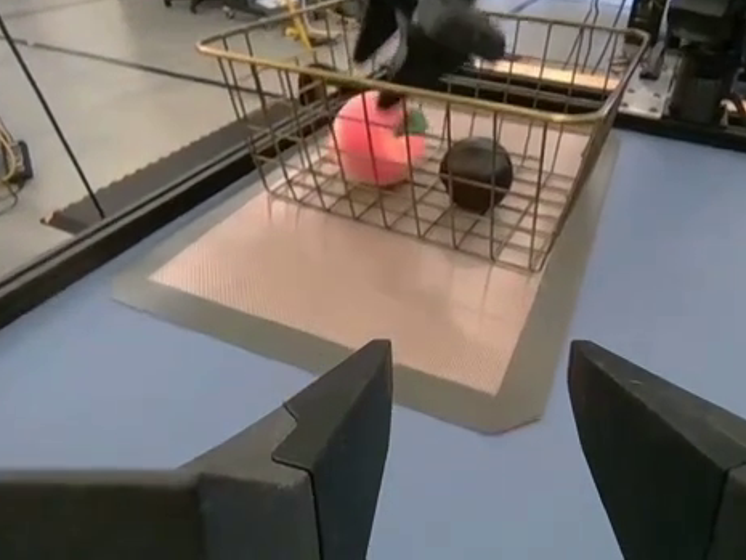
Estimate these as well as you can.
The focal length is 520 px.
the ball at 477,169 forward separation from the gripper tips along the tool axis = 29.8 centimeters
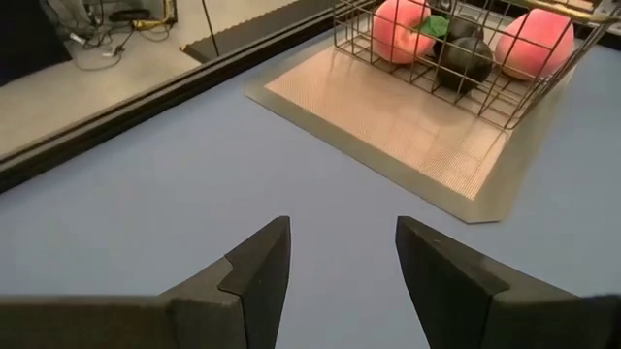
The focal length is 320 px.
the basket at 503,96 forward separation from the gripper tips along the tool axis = 28.0 centimeters
